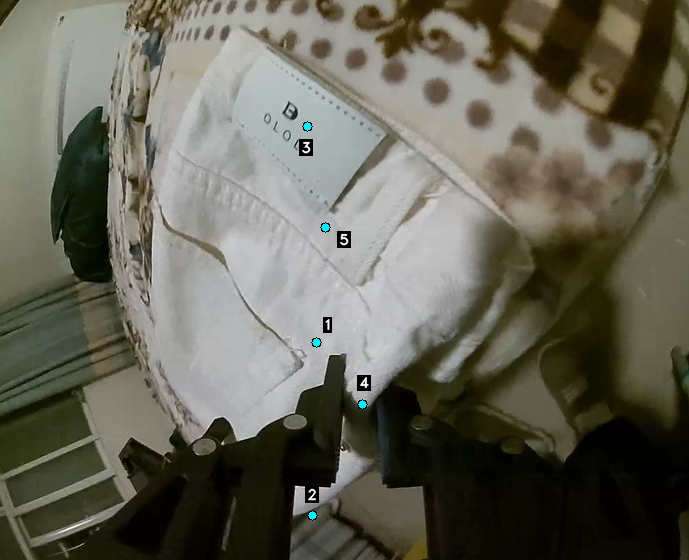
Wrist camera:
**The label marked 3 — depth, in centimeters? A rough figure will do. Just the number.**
10

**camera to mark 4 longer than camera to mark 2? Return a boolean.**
False

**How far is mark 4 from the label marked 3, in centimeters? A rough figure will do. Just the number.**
10

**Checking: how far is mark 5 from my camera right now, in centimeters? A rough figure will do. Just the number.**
11

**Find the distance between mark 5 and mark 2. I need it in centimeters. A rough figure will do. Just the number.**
192

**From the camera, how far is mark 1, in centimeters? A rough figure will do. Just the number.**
12

